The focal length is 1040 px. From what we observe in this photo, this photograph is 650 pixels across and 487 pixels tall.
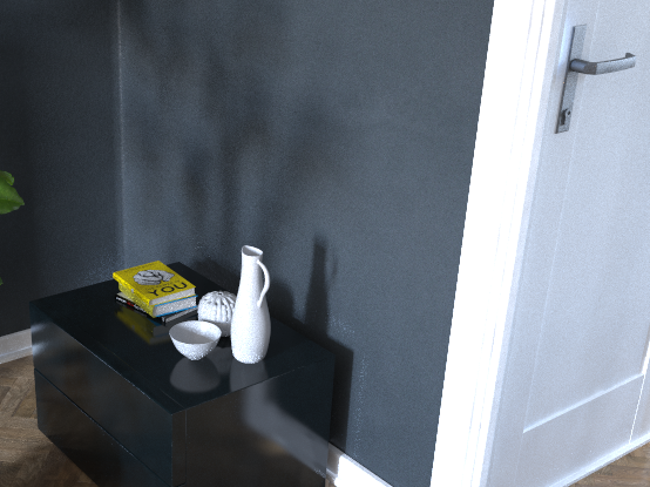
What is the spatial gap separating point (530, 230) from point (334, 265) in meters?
0.51

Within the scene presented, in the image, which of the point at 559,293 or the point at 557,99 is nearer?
the point at 557,99

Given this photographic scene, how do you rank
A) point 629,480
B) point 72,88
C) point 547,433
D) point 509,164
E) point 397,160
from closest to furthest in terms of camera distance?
1. point 509,164
2. point 397,160
3. point 547,433
4. point 629,480
5. point 72,88

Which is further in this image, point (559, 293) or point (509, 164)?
point (559, 293)

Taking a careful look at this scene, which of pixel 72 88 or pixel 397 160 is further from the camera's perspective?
pixel 72 88

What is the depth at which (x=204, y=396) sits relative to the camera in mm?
2207

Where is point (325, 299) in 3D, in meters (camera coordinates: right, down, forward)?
(0.00, 0.14, 2.52)

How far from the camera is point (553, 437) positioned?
255 cm

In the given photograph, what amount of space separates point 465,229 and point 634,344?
836 mm

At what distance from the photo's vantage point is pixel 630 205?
2.43 metres

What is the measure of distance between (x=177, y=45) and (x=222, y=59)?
0.20 m

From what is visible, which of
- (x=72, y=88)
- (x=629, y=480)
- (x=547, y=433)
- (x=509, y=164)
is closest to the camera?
(x=509, y=164)

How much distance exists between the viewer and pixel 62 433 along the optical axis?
259 cm

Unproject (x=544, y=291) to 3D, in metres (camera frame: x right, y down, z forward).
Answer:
(0.48, 0.11, 2.30)

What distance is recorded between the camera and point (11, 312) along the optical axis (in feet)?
9.94

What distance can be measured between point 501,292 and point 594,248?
420 mm

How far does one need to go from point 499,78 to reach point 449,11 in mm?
194

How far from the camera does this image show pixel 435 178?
2162 mm

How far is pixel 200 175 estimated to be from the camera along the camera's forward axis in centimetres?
282

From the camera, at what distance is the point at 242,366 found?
7.66 feet

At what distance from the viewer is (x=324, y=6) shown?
7.57 ft

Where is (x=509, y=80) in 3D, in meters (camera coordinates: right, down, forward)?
(0.33, -0.29, 1.92)

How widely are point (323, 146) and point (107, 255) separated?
42.0 inches
